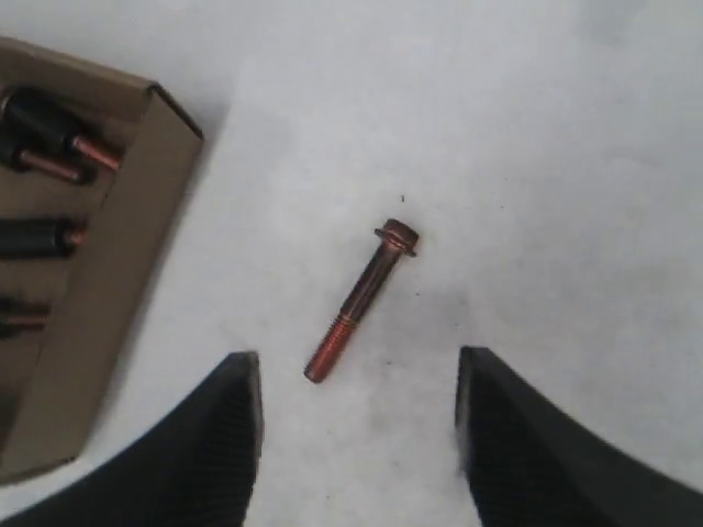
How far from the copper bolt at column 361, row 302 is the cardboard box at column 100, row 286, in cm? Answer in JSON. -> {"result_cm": 10.4}
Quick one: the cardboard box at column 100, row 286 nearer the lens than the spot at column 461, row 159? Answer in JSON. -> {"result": true}
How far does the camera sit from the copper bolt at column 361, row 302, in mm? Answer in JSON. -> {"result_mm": 231}
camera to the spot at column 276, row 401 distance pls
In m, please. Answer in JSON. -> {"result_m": 0.230}
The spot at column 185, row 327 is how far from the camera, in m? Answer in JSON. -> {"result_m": 0.241}
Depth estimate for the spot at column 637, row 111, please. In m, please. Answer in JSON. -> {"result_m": 0.252}
